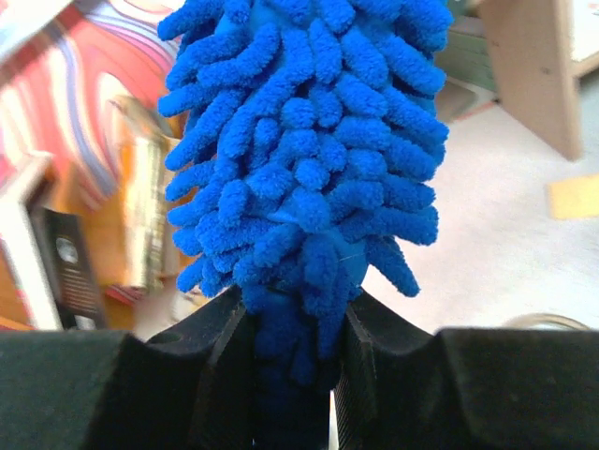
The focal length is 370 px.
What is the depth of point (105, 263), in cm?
50.0
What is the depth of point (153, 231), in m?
0.473
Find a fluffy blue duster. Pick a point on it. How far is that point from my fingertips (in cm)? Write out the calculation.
Where the fingertips would meet: pixel (295, 269), depth ≈ 14.9 cm
Fluffy blue duster: pixel (311, 149), depth ≈ 9.5 cm
Ahead = object depth − fingertip depth = 9.5 − 14.9 = -5.4 cm
Right of the fingertips ≈ 0.5 cm
Down from the fingertips ≈ -3.7 cm
Total distance = √(ahead² + right² + down²) = √((-5.4)² + 0.5² + (-3.7)²) = 6.6 cm
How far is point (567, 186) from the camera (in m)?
0.410
